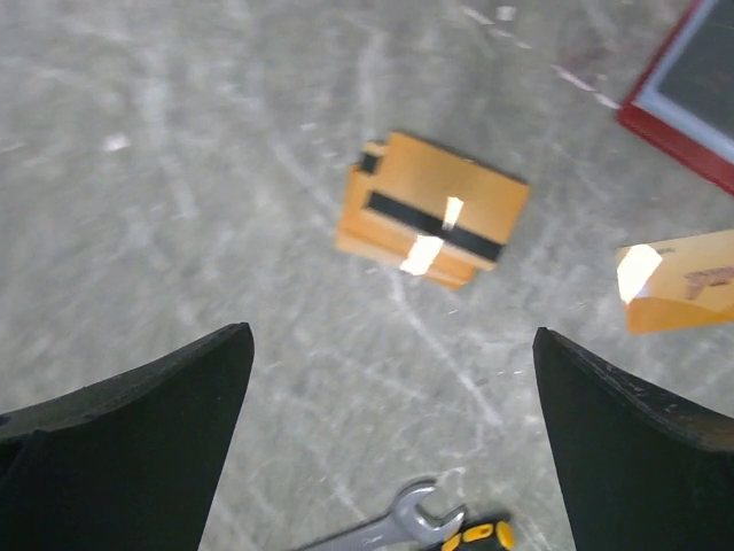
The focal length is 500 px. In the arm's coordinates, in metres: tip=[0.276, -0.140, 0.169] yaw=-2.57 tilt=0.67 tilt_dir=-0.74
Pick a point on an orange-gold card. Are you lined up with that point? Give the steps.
Orange-gold card: pixel (701, 280)
Going straight down, the gripper lands at: (454, 248)
Offset right in the image ≈ 0.140 m
Offset up in the image ≈ -0.014 m
Image right, in the arm's axes = (cos(yaw), sin(yaw)) = (cos(-2.57), sin(-2.57)) = (-0.841, -0.541)
Image up, in the arm's axes = (-sin(yaw), cos(yaw)) = (0.541, -0.841)
Move = offset right * image right + offset up * image up = 0.140 * (-0.841, -0.541) + (-0.014) * (0.541, -0.841) = (-0.125, -0.064) m
Goal = tip + move = (0.276, -0.140) + (-0.125, -0.064) = (0.151, -0.204) m
Distance to move = sqrt((-0.125)^2 + (-0.064)^2) = 0.140 m
Lined up (within 0.02 m)? 0.140 >= 0.02, so no
